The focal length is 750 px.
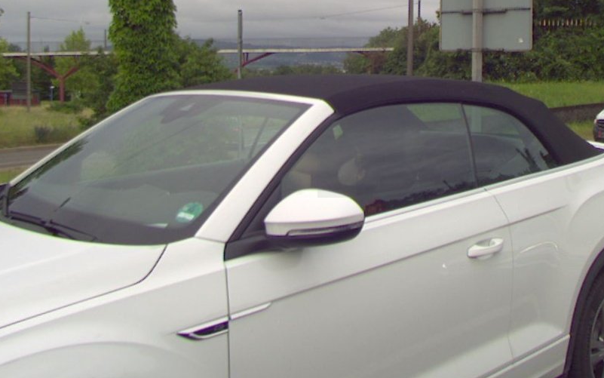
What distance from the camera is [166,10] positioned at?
1433 cm

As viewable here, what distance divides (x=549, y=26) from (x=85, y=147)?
33.2 meters

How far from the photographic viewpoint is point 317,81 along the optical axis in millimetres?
2819

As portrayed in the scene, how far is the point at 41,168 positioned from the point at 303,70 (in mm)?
1180

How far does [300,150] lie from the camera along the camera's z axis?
3.08 metres

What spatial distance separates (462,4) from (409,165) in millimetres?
10866

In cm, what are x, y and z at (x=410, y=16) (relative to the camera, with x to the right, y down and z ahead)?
(621, -939, 4164)

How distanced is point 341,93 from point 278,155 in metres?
1.47

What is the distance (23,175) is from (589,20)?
33022mm

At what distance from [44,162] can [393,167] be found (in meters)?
1.80

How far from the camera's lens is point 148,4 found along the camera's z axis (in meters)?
14.0

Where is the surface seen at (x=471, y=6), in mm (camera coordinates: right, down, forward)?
(3280, -3367, 14011)

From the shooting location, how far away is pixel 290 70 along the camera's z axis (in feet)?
10.9

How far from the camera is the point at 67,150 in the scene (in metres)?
3.27

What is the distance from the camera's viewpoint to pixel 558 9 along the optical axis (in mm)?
35255

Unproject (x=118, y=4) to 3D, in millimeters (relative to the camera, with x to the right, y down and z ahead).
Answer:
(-3548, -3431, 14281)

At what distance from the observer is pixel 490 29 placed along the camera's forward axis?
13.7 m

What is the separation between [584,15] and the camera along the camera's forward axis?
32.8 meters
